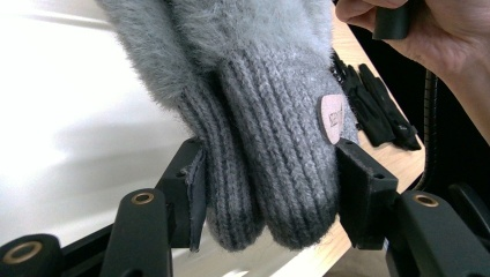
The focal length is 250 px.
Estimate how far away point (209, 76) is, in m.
0.088
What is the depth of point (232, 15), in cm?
8.0
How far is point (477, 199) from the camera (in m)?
0.502
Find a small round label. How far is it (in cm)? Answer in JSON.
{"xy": [332, 118], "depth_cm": 8.6}
